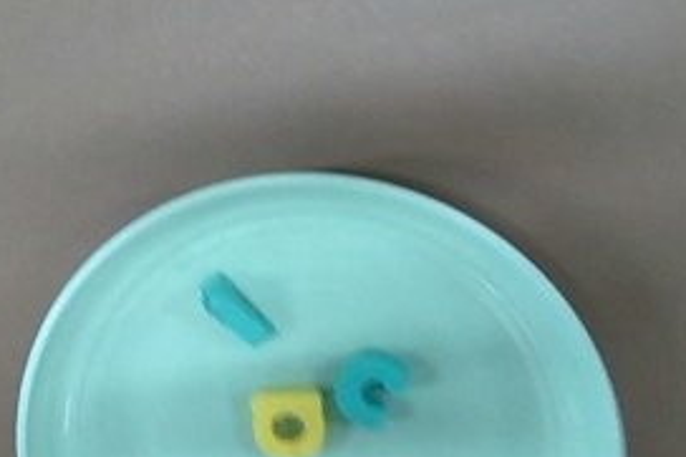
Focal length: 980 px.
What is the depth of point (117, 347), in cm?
32.3
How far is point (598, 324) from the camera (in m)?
0.316
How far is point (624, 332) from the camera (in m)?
0.315
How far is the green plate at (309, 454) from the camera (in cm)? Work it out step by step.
Actual size ≈ 19.4 cm
Edge pixels: (18, 454), (624, 454)
Apparent size = 624 − 18 = 606 px
Depth = focal length × actual size ÷ apparent size = 980 × 19.4 ÷ 606 = 31.4 cm
